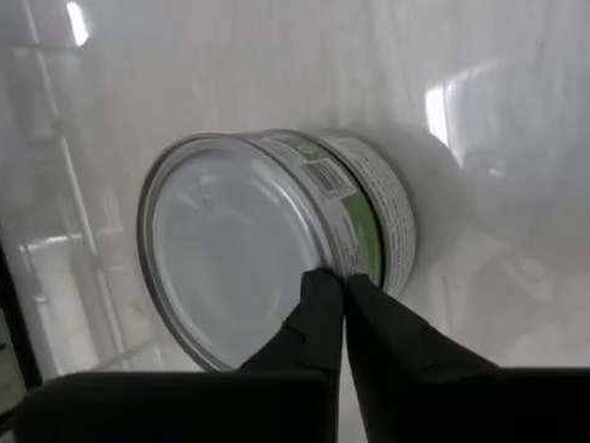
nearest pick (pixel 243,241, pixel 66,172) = pixel 243,241
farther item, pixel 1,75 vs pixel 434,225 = pixel 1,75
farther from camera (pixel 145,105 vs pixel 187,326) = pixel 145,105
